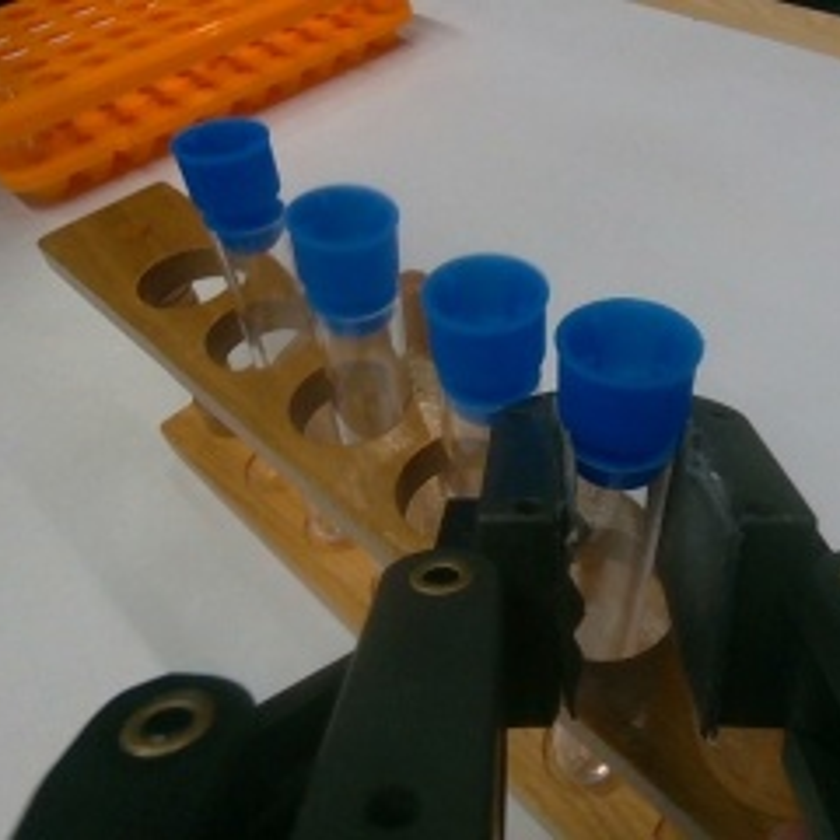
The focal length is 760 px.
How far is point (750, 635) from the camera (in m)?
0.08
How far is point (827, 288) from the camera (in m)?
0.28
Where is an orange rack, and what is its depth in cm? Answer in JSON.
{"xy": [113, 68], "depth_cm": 34.3}
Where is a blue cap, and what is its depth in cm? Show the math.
Pixel: (624, 435)
Edge pixels: (630, 302), (630, 484)
Size in the image = 484 - 302 = 182 px
Real size: about 2.0 cm
Depth = focal length * real size / size in the image = 760 * 2.0 / 182 = 8.4 cm
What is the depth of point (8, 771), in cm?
18.5
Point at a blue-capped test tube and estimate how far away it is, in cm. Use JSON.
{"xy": [341, 218], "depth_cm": 9.3}
